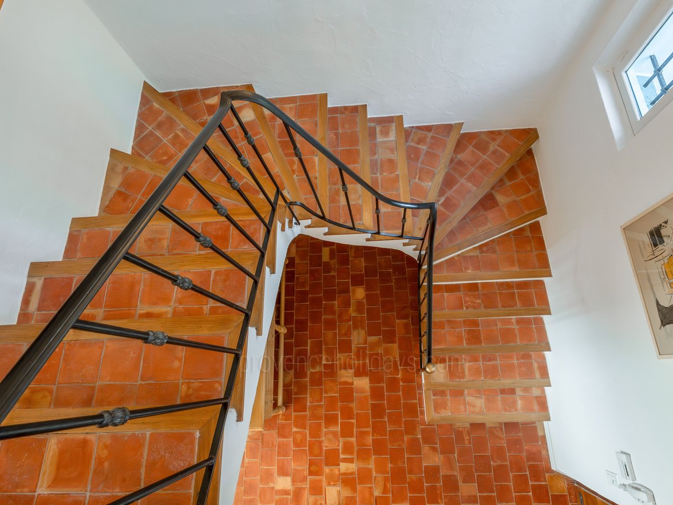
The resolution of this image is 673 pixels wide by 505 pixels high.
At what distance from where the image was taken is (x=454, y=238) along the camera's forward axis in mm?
3216

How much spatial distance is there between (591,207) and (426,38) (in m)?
1.58

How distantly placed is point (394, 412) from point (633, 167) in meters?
3.13

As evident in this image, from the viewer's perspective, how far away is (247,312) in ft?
5.20

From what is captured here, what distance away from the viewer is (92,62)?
2.41 meters

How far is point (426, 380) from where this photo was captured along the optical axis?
324cm

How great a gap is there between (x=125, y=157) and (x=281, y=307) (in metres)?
2.29

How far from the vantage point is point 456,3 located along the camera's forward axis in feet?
7.36

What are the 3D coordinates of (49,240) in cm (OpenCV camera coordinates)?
(-152, -7, 210)

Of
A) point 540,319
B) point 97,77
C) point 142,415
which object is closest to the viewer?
point 142,415

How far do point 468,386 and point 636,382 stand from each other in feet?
4.00

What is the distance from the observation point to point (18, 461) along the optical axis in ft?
4.65

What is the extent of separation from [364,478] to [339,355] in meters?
1.18

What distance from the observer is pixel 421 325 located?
3.43m

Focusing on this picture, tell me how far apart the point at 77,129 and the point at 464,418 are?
3.57 m

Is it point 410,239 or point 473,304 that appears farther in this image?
point 473,304

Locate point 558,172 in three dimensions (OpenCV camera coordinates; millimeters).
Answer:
(1745, -626, 2879)

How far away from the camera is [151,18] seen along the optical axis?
245 centimetres

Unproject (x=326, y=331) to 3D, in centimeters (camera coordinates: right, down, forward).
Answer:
(-10, 88, 436)

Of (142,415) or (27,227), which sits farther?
(27,227)

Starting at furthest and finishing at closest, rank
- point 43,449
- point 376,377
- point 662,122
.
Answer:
point 376,377, point 662,122, point 43,449

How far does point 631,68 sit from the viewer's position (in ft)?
6.85

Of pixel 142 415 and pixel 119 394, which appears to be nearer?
pixel 142 415
